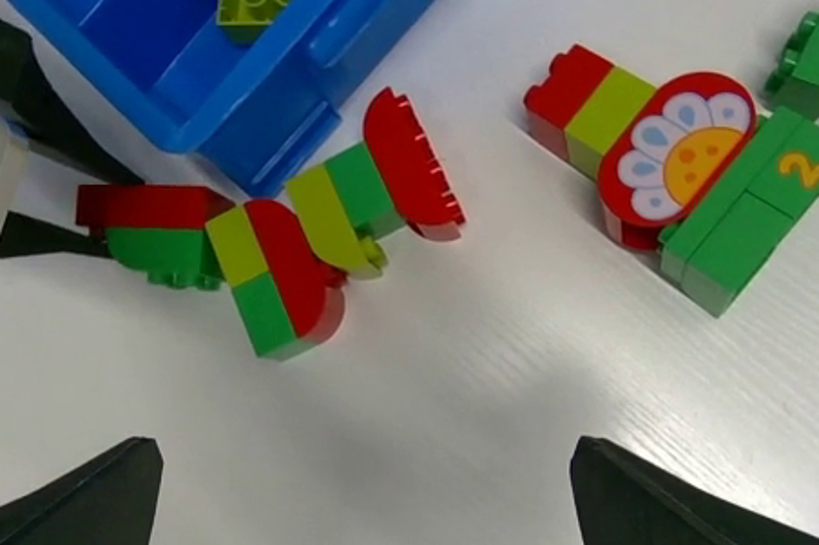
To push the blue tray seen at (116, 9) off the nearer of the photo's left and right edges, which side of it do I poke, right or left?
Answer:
Right.
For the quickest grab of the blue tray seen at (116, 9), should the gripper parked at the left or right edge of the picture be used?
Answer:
Left.
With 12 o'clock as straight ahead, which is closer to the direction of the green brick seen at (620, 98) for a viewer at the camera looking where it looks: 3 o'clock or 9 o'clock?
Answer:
3 o'clock.
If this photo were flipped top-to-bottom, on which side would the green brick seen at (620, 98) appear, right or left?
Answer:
Right.
